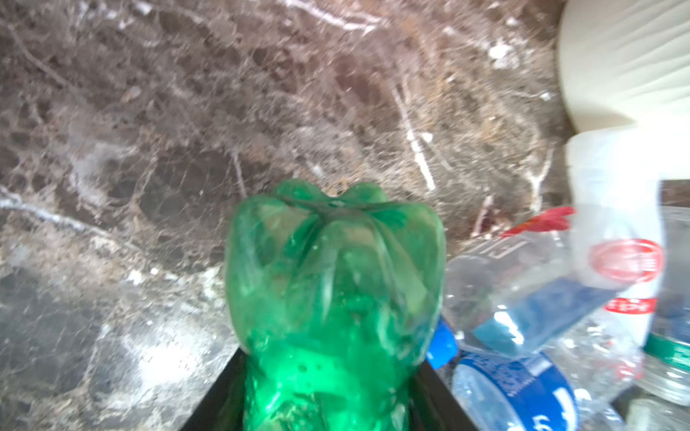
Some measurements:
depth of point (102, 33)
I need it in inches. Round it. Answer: 6
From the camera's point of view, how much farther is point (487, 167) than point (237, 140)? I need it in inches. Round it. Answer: 3
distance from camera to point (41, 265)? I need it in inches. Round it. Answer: 6
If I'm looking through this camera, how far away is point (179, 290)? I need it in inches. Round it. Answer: 7
